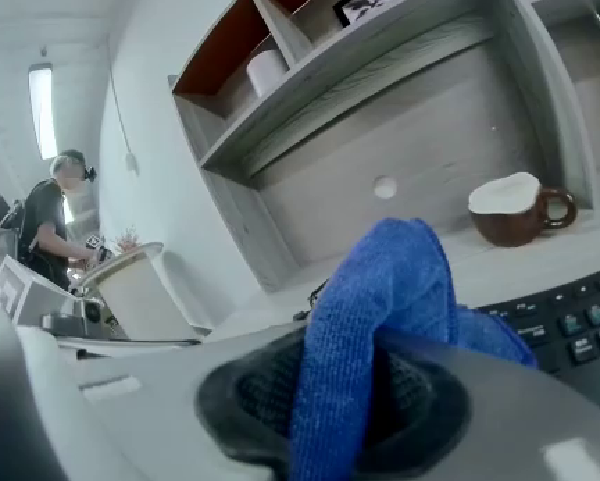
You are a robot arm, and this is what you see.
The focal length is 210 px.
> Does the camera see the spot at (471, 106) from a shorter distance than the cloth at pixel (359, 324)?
No.
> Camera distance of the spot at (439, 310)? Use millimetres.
About 89 millimetres.
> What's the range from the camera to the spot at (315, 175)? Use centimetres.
It's roughly 45.8 centimetres from the lens.
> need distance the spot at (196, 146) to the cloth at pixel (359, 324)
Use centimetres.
It's about 52.2 centimetres.
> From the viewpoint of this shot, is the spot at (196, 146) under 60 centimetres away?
Yes.
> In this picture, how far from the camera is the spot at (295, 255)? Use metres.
0.588 metres or so.
